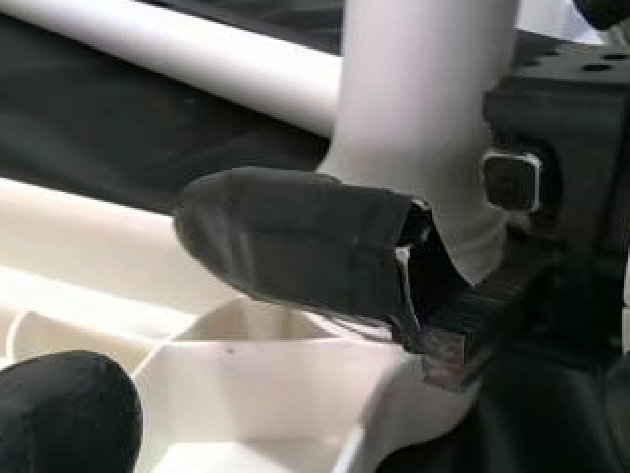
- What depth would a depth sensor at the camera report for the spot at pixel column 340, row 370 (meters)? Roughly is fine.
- About 0.17 m.
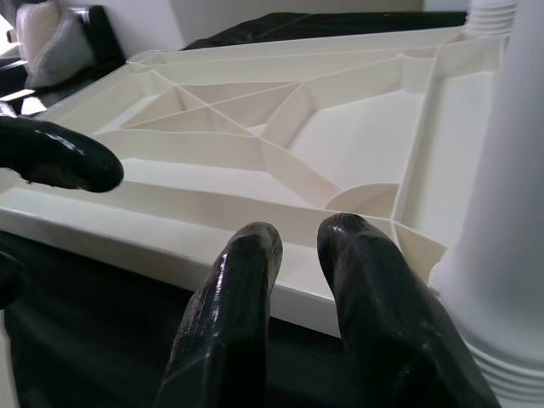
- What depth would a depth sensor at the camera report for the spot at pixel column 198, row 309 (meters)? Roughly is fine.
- About 0.06 m.
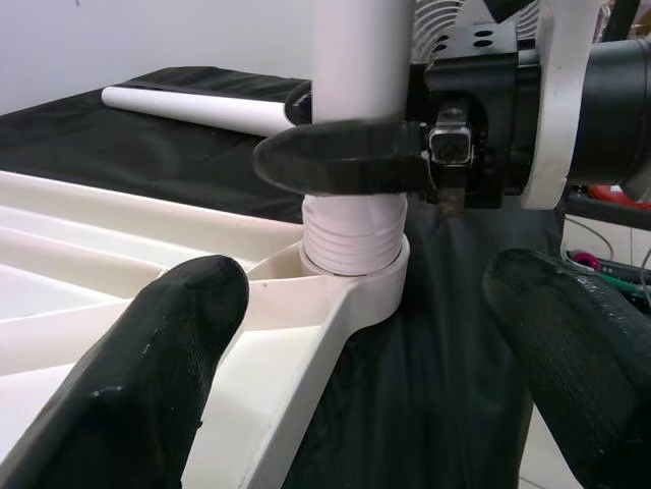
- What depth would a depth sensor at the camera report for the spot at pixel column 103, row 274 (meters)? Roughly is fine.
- About 0.24 m.
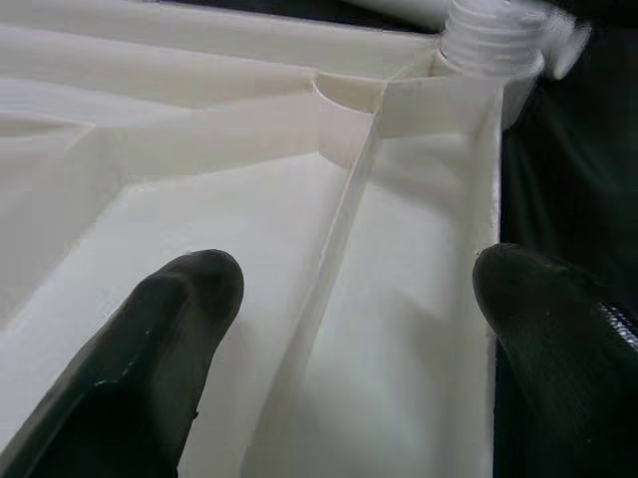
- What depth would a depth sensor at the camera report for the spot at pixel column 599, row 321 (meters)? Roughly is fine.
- About 0.06 m.
